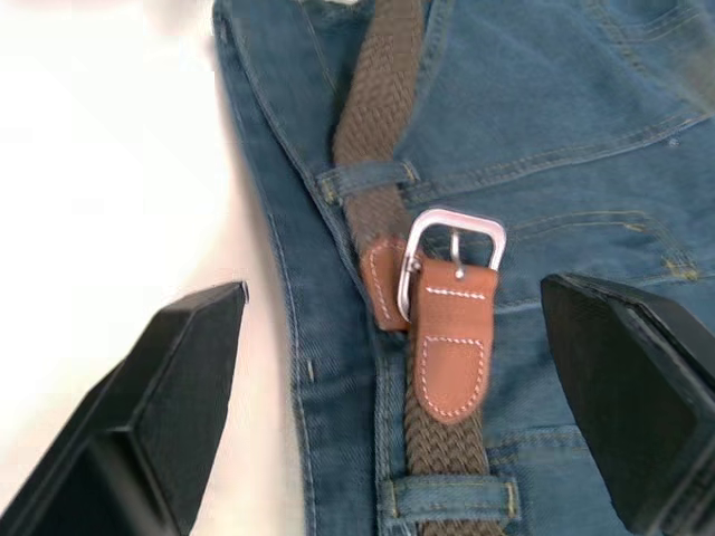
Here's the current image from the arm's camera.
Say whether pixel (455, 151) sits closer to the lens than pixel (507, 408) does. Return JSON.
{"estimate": false}

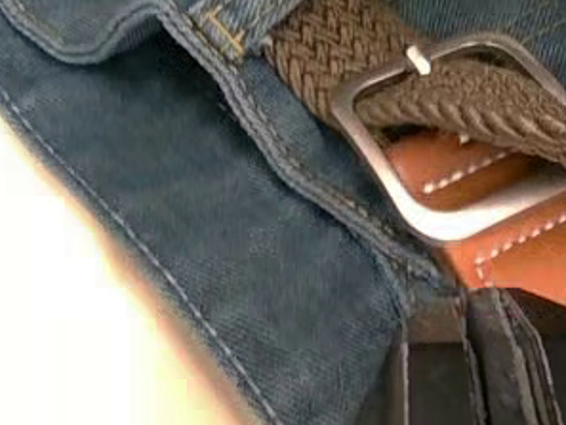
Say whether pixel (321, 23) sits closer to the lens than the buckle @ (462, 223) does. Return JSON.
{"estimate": false}

